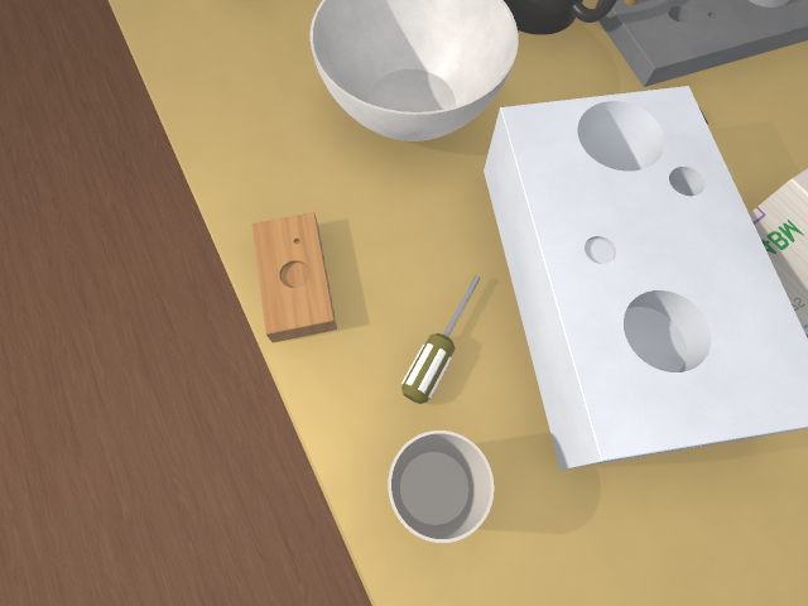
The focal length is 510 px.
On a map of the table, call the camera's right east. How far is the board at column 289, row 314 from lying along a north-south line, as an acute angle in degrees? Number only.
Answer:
14
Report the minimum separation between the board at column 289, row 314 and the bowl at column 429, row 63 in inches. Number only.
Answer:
3
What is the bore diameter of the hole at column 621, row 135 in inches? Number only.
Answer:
2
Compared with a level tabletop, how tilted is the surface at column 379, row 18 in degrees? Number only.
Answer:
62
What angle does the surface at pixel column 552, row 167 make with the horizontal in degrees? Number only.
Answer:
0
